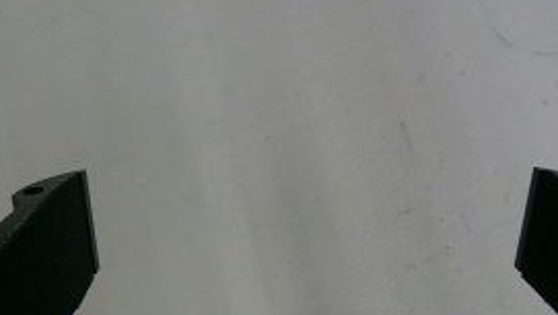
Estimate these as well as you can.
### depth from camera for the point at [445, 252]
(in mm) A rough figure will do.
232

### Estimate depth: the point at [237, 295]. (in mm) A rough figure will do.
228

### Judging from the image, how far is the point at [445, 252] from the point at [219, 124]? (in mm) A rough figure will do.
134

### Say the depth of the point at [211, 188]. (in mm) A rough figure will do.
234

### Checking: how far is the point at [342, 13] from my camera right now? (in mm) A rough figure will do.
245

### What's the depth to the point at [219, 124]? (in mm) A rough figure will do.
238

